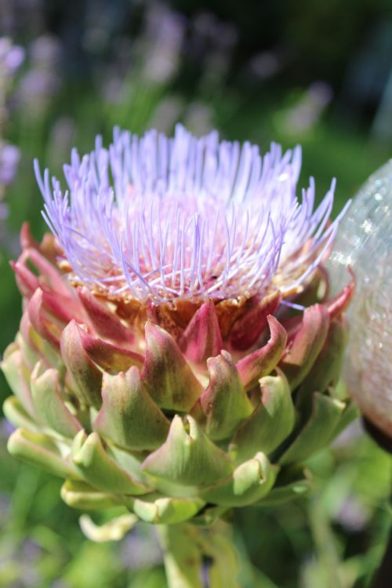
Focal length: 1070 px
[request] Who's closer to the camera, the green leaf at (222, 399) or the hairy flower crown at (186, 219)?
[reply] The green leaf.
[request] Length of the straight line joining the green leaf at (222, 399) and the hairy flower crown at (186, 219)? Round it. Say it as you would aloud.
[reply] Seven centimetres.
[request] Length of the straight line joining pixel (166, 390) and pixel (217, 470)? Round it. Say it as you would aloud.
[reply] Three centimetres.
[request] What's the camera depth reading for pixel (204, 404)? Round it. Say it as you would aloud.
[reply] Thirty centimetres.
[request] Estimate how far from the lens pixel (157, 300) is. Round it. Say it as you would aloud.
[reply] Thirty-one centimetres.
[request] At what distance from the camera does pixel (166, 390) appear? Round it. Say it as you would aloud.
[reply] Thirty centimetres.
